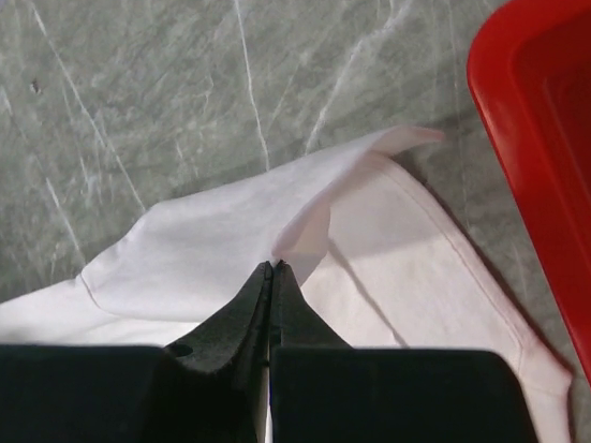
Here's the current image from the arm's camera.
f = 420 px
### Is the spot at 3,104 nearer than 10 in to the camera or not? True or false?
false

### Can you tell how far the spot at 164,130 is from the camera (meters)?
Somewhere near 0.317 m.

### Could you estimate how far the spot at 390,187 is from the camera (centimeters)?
The depth is 23.8 cm.

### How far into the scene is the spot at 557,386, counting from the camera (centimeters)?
Its depth is about 20.8 cm.

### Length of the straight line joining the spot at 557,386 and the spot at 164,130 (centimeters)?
29.5 cm

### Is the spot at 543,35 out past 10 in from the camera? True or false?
false

